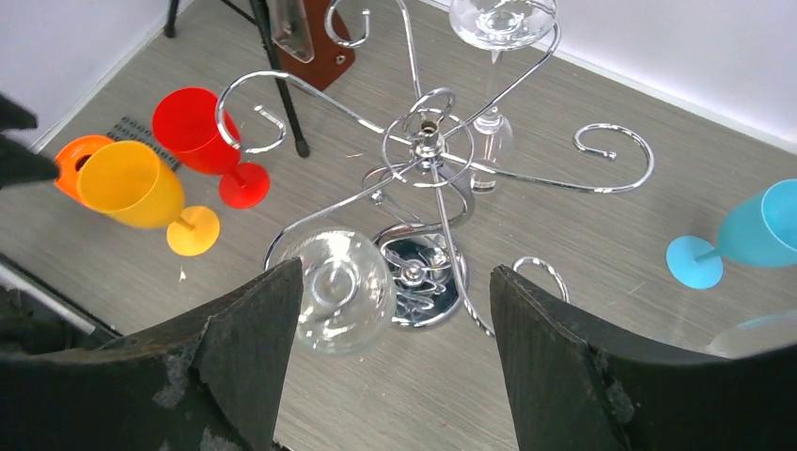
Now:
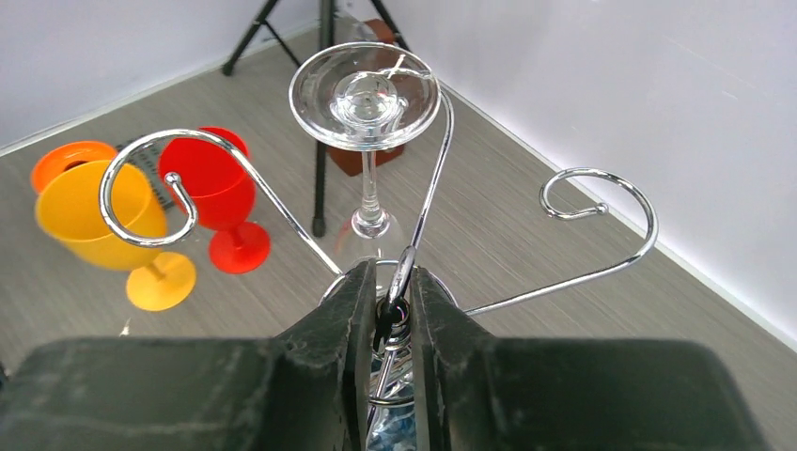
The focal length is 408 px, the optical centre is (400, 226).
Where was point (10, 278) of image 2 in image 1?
[79, 263]
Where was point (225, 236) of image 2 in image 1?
[228, 179]
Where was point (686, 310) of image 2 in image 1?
[636, 123]
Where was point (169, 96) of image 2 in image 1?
[130, 74]
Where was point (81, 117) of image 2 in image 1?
[63, 119]
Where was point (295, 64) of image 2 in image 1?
[229, 4]
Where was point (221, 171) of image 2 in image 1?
[204, 125]
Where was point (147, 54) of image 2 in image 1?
[92, 41]
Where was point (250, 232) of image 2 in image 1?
[247, 170]
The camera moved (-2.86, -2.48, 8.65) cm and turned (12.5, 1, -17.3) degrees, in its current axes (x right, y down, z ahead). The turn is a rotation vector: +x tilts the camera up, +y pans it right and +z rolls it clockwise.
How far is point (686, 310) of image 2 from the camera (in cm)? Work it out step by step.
Same point in image 1: (636, 123)
Lens distortion: small
Corrected for the turn = (636, 123) rotated by (-12.5, -1, 17.3) degrees = (630, 285)
Parallax in x = 630 - 686 = -56 px
Pixels from centre = 630 - 400 = 230 px
Depth = (focal length * move right - pixels from centre * move ahead) / parallax = (408 * (-2.86) - 230 * 8.65) / (-56) = (-1166.88 - 1989.5) / (-56) = -3156.38 / (-56) = 56.4 cm
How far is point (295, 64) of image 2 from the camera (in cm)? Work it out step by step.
Same point in image 1: (229, 4)
Lens distortion: small
Corrected for the turn = (229, 4) rotated by (-12.5, -1, 17.3) degrees = (292, 70)
Parallax in y = 70 - 64 = 6 px, too small to triangulate
Estimated depth ≈ 71.3 cm
